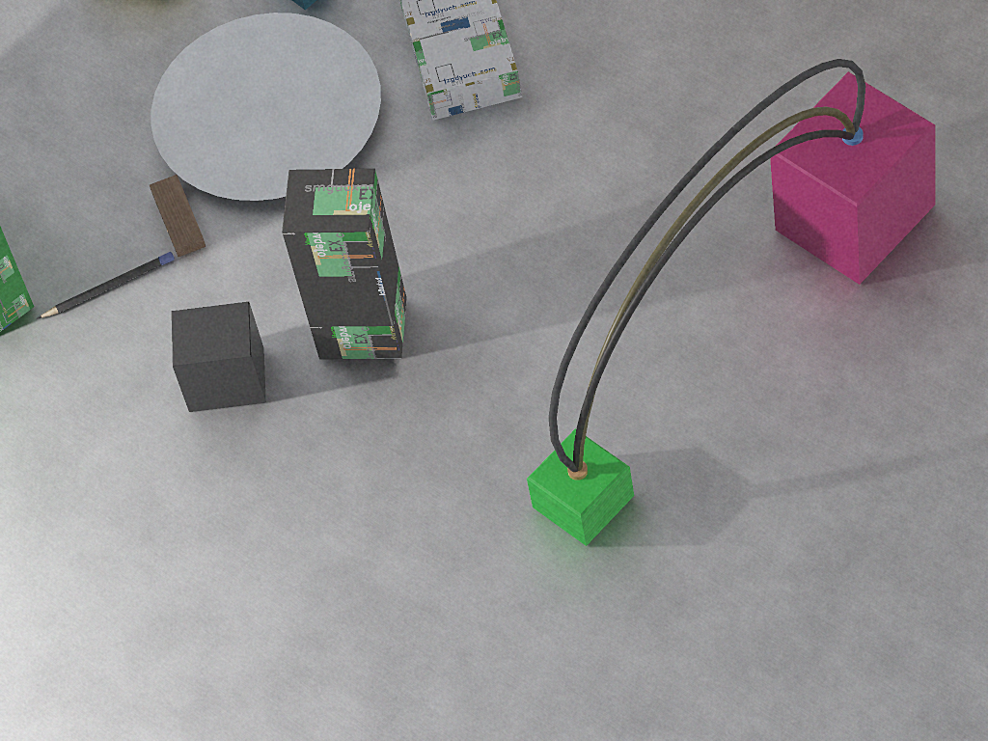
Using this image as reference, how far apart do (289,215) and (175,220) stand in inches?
10.51

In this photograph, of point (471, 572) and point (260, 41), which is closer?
point (471, 572)

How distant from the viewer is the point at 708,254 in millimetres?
2911

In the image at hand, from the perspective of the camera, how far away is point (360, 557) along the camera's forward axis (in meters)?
2.787

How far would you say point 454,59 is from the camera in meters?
3.007

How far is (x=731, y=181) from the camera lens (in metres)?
2.652

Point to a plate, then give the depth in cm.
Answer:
[264, 104], 305.0 cm

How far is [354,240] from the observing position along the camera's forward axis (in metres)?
2.735

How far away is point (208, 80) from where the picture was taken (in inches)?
120.81

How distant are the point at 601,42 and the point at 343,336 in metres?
0.404

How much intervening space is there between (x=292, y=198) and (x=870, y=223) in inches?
19.51

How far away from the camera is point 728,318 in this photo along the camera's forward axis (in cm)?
287.3

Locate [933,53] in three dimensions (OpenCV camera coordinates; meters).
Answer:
(0.400, -0.289, 3.000)

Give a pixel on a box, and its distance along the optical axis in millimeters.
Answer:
[344,262], 2764 millimeters

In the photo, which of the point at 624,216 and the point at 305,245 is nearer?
the point at 305,245

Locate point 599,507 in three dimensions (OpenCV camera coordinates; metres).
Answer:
(0.088, 0.114, 2.743)

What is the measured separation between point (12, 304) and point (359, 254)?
1.212 feet

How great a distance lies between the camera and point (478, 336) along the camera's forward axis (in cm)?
289.2
